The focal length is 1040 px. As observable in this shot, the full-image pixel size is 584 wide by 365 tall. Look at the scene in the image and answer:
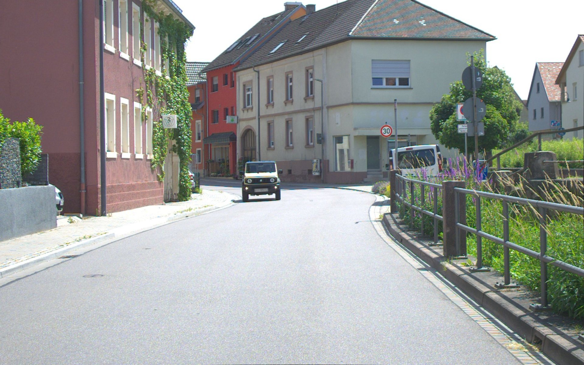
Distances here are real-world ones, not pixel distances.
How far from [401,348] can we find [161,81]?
29.9 metres

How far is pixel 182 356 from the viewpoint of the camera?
26.8ft

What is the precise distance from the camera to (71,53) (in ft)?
94.9

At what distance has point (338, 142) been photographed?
216ft

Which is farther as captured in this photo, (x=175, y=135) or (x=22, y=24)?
(x=175, y=135)

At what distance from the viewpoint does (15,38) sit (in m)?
28.7

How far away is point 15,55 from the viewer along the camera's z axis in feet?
94.2

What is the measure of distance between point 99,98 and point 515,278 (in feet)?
64.3

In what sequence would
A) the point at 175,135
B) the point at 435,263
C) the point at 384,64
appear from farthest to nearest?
the point at 384,64 > the point at 175,135 > the point at 435,263

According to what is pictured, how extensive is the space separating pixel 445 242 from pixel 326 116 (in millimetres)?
50257

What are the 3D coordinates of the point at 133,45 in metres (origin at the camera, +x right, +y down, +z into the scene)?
(-4.97, -4.23, 33.23)

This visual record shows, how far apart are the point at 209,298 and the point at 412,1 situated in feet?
185

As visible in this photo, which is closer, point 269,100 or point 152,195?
point 152,195

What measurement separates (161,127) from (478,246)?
75.7ft

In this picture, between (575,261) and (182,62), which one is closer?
(575,261)

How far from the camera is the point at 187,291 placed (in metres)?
12.1

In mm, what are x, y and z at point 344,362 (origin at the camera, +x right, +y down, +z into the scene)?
(410, 1384, 7909)

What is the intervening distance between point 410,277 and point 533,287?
255cm

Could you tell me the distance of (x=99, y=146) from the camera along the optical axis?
95.4 ft

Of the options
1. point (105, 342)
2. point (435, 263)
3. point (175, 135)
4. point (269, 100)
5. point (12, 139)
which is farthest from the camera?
point (269, 100)

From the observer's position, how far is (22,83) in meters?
28.7

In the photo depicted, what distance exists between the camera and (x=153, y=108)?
3575 cm

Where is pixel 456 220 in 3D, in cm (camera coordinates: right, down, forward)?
(239, 60, 1501)
